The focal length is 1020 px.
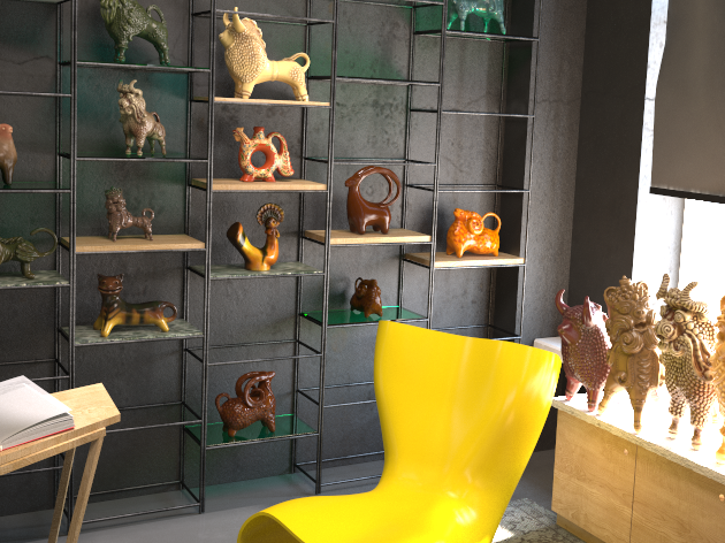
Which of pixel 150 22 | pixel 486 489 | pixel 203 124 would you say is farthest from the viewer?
pixel 203 124

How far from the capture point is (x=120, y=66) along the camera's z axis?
12.0 feet

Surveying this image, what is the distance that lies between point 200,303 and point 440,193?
1.20 m

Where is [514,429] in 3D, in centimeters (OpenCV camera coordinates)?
(49, 51, 326)

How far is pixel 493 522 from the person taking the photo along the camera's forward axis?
331cm

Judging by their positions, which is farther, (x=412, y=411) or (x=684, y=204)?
(x=684, y=204)

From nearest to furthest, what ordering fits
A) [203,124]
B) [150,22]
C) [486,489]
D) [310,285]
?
[486,489], [150,22], [203,124], [310,285]

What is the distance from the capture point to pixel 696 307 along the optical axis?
3.24m

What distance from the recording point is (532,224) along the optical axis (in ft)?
15.4

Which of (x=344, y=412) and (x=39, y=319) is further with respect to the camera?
(x=344, y=412)

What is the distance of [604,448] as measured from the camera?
3722 millimetres

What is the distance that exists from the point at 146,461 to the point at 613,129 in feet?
8.08

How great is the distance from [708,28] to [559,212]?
3.72 ft

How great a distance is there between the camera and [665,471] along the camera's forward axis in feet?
11.3

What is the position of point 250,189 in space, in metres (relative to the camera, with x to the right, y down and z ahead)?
(-0.43, -0.32, 3.95)

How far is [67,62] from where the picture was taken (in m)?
3.68

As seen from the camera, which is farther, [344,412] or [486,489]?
[344,412]

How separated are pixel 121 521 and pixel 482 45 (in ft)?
8.38

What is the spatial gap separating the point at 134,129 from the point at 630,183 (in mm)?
2124

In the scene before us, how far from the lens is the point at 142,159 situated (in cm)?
374

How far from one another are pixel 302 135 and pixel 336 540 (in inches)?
74.0

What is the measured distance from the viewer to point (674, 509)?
3.41 meters

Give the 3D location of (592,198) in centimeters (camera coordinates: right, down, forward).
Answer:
(106, -34, 465)
